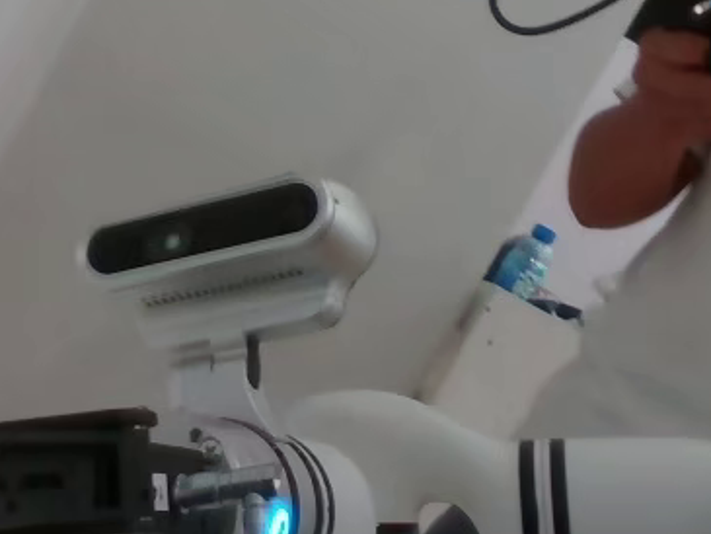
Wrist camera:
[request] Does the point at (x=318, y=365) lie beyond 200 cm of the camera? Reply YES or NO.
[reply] NO
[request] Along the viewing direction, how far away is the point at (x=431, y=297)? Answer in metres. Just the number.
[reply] 1.682
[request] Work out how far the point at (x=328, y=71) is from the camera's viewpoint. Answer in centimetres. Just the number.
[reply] 160.3
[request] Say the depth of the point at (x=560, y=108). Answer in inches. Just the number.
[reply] 65.9
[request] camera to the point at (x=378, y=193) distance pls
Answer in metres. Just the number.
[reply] 1.642
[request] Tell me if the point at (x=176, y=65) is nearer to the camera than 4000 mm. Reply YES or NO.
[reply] YES
